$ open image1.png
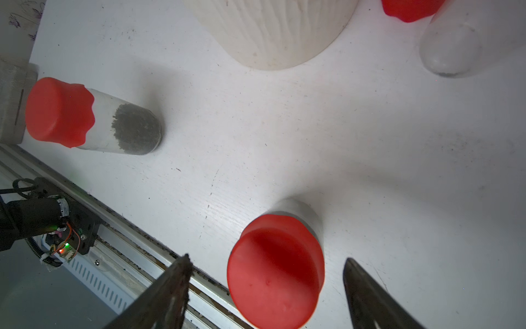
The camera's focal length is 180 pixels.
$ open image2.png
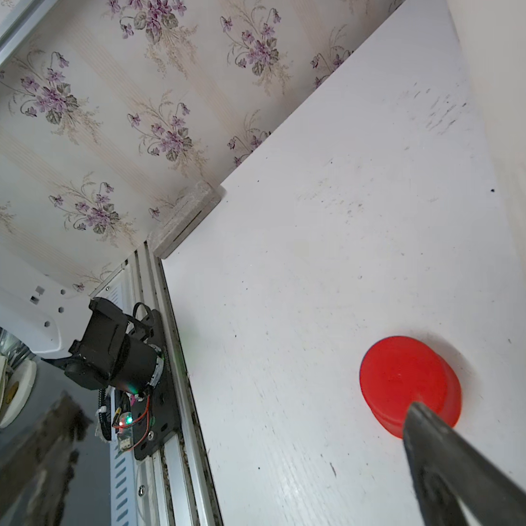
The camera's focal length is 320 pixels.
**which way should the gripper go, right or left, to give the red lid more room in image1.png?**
right

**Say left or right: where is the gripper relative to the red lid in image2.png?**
left

